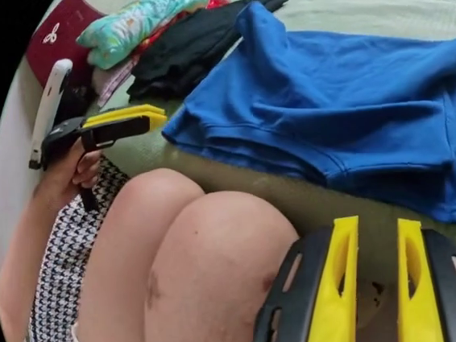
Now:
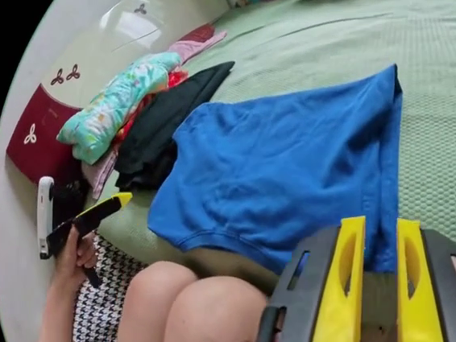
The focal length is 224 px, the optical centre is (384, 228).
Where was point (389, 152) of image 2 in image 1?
out of view
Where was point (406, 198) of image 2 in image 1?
out of view
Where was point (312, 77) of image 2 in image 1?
[380, 28]
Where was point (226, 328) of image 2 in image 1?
[251, 252]
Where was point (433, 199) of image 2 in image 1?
out of view
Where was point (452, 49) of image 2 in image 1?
out of view
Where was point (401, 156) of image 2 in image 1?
out of view
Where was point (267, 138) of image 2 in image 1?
[329, 66]
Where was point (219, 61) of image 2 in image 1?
out of view
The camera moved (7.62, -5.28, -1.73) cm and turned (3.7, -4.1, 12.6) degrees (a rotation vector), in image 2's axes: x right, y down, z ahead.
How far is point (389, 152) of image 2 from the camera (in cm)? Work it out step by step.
Match in image 1: out of view, so can't triangulate
Depth ≈ 26.1 cm
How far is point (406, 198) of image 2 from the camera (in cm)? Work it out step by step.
Match in image 1: out of view, so can't triangulate
Depth ≈ 24.3 cm
